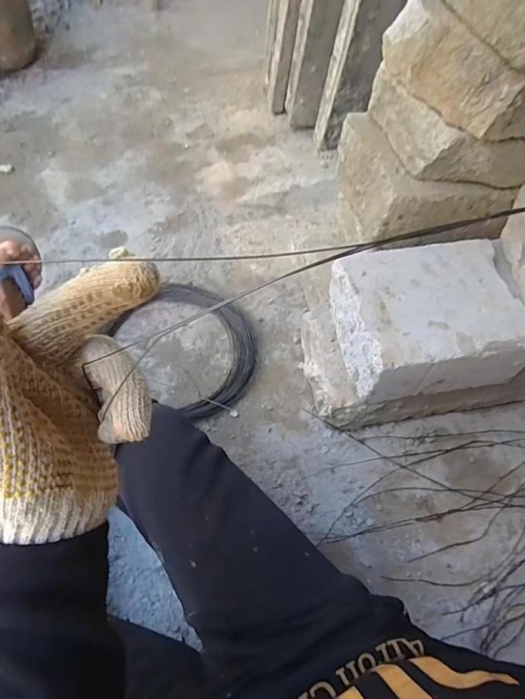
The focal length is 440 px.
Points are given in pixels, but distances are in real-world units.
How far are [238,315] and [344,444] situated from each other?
0.311 metres

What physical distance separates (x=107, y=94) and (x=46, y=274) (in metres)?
0.642

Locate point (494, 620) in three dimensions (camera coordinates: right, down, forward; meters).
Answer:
(0.310, 0.363, 0.544)

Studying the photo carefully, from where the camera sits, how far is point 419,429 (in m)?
0.732

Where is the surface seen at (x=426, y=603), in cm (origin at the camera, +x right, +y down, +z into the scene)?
(22.8, 35.5, 56.6)

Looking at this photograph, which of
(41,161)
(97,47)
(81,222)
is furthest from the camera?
(97,47)

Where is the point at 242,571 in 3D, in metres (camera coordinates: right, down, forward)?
(-0.020, 0.218, 0.396)

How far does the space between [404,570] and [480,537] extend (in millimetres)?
127

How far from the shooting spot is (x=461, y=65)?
60.3 cm

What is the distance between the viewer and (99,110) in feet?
4.147

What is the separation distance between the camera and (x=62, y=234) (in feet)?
3.268

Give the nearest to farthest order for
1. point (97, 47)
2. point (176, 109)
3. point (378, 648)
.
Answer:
1. point (378, 648)
2. point (176, 109)
3. point (97, 47)

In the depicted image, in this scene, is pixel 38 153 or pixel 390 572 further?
pixel 38 153

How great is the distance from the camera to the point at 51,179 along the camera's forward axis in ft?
3.601

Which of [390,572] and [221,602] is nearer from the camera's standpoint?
[221,602]

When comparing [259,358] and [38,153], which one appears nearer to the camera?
[259,358]

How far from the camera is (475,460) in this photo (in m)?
0.697

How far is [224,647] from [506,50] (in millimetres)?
688

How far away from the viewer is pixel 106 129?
1219 millimetres

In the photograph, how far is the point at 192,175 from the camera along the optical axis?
3.678ft

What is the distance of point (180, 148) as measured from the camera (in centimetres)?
118.3

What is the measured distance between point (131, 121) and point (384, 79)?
0.765m

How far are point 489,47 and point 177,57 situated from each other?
43.33 inches
